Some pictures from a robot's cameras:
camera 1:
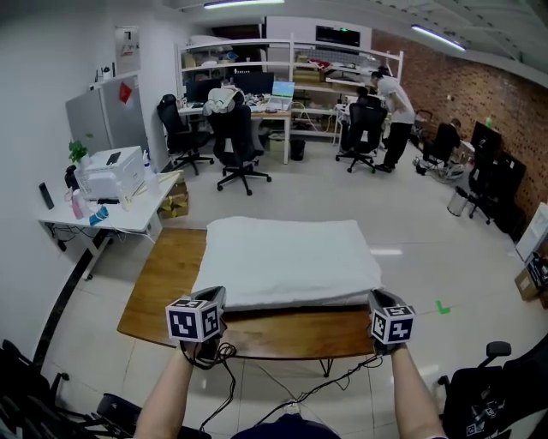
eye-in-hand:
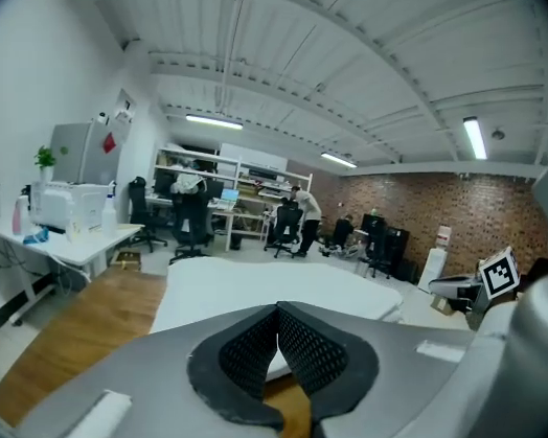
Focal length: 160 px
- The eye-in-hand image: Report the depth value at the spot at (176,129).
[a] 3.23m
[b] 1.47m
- [a]
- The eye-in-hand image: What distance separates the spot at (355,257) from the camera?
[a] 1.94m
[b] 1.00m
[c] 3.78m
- [c]
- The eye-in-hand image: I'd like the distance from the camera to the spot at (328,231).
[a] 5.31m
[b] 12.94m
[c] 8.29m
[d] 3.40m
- [a]
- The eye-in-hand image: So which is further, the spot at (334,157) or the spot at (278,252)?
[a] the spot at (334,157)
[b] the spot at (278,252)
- [a]
